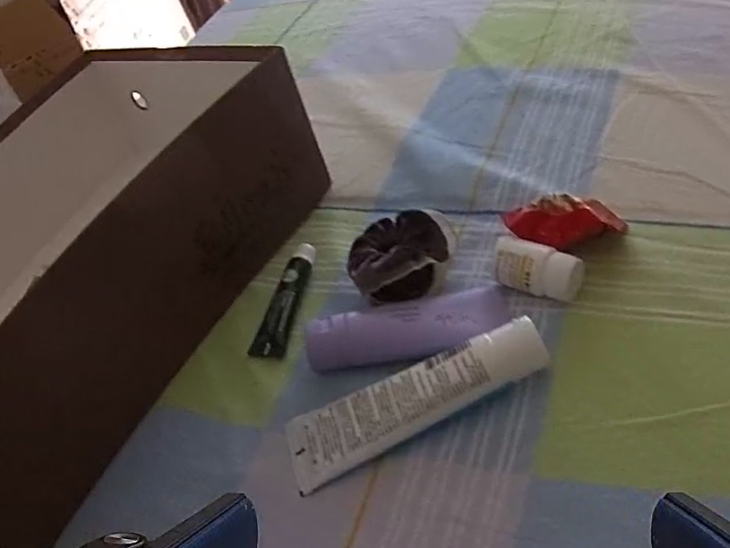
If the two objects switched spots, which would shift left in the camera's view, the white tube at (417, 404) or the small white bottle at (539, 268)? the small white bottle
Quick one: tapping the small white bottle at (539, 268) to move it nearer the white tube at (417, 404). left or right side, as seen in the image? right
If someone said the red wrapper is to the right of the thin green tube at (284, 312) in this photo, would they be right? yes
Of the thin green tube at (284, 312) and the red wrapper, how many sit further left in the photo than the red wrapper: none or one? one
